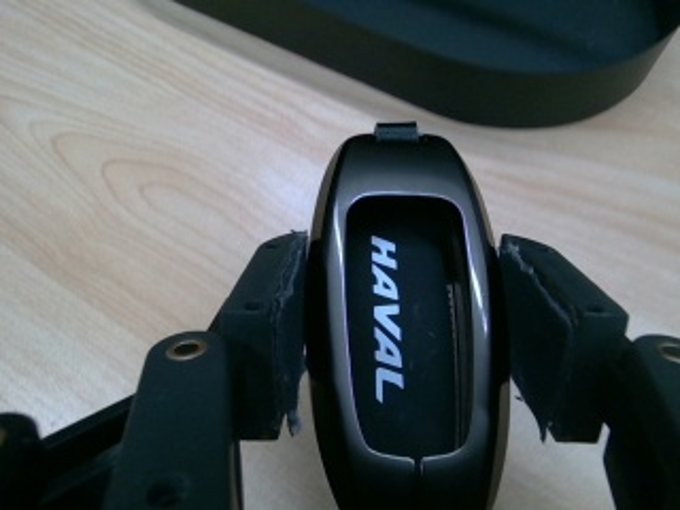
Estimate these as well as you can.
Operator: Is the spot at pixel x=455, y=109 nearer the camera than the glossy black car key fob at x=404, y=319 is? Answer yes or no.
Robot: No.
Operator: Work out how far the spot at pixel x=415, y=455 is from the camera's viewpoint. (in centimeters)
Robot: 7.6 centimeters.
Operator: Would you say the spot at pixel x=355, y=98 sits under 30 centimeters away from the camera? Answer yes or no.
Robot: Yes.
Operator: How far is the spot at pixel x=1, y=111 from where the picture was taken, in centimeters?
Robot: 21.2 centimeters.
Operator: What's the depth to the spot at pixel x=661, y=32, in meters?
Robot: 0.202 meters.
